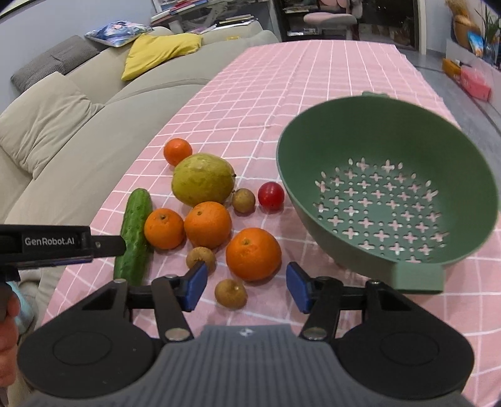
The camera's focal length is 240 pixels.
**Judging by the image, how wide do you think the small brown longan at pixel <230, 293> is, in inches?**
about 1.1 in

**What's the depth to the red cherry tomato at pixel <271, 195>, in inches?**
about 9.2 in

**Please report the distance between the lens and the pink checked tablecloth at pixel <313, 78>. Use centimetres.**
about 45.0 cm

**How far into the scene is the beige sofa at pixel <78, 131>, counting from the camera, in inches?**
about 25.8 in

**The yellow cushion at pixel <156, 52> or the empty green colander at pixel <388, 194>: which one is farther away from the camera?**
the yellow cushion

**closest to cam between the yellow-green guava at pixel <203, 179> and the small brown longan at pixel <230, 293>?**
the small brown longan

